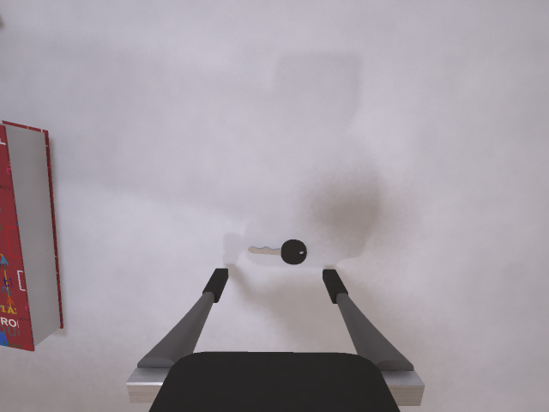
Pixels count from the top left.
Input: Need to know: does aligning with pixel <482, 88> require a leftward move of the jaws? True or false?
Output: False
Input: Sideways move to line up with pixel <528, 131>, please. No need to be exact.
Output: 17 cm to the right, roughly.
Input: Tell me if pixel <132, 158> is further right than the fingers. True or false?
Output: False
